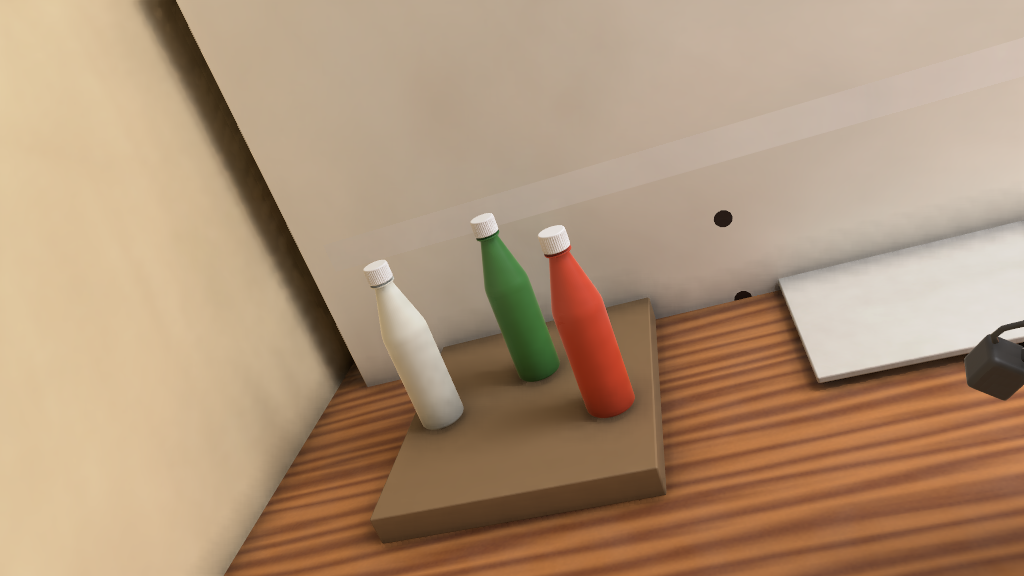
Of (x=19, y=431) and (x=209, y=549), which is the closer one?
(x=19, y=431)

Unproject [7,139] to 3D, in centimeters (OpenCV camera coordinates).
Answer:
(-41.0, -12.1, 61.7)

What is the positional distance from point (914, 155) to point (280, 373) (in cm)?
72.8

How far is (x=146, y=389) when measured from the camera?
692 mm

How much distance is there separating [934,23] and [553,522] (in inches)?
22.56

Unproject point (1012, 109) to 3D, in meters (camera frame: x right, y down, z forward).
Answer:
(0.481, -0.171, 0.730)

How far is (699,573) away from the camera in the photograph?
0.535 metres

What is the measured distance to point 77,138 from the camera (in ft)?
2.256

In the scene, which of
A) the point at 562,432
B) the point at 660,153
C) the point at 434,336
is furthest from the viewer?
the point at 434,336

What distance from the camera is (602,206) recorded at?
2.722ft

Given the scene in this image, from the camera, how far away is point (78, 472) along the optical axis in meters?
0.603

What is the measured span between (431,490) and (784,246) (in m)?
0.453

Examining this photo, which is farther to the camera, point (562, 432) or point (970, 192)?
point (970, 192)

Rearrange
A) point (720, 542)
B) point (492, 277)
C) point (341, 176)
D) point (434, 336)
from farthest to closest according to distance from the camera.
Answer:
point (434, 336) → point (341, 176) → point (492, 277) → point (720, 542)

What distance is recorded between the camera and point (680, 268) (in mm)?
849

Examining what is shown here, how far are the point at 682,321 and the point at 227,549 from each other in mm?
530

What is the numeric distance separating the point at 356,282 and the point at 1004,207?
70.6cm

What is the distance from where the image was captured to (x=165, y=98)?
82.0cm

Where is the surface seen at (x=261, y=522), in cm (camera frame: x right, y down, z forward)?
(-25.8, 24.2, 78.4)

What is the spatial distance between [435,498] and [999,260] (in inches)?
22.67

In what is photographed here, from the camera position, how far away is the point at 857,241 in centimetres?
80.8

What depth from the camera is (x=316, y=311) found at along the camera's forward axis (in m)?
1.007

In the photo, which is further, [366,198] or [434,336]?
[434,336]
